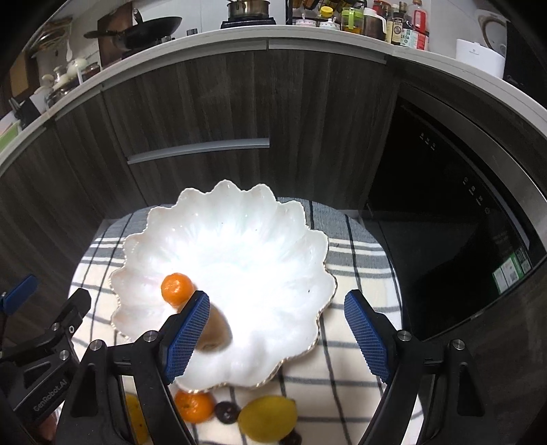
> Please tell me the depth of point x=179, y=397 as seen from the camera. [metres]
0.161 m
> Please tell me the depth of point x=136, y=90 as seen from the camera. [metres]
0.452 m
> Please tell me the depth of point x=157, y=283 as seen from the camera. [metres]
0.270 m
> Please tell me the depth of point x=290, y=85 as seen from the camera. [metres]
0.510 m
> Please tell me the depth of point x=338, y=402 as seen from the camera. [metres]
0.184 m
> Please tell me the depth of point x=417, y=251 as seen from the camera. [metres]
0.497 m
